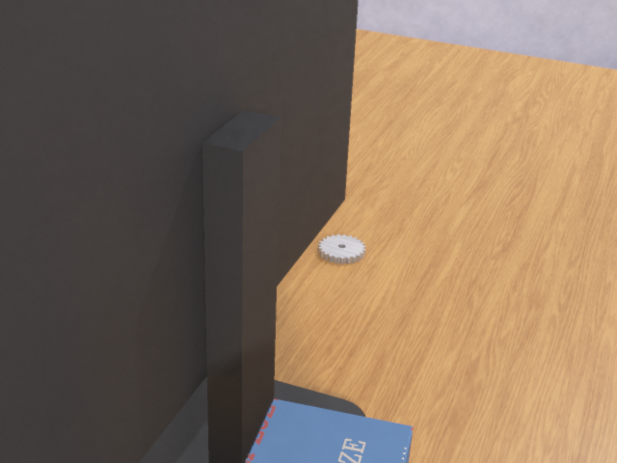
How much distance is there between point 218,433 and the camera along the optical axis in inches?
24.12

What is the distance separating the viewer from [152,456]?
67.3 cm

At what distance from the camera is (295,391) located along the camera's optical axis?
74.5 centimetres

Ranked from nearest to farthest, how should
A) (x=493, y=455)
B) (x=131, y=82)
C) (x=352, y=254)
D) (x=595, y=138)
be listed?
(x=131, y=82)
(x=493, y=455)
(x=352, y=254)
(x=595, y=138)

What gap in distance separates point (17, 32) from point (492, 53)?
131.2 centimetres

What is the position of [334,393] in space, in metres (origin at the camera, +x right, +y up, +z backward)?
(0.021, -0.135, -0.760)

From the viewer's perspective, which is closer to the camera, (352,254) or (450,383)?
(450,383)

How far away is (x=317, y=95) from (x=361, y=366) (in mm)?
247

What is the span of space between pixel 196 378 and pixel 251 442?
0.253ft

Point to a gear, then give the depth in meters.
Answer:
[341,249], 0.952 meters

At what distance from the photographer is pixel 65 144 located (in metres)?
0.387

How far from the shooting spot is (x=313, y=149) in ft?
2.318

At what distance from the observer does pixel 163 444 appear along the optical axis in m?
0.685

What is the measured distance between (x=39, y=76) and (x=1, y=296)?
8.9 cm

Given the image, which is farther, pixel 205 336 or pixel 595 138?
pixel 595 138

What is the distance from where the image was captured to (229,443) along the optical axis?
613 millimetres

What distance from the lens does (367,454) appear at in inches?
17.05

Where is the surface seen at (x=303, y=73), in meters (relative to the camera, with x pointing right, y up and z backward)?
(-0.004, 0.112, -0.647)
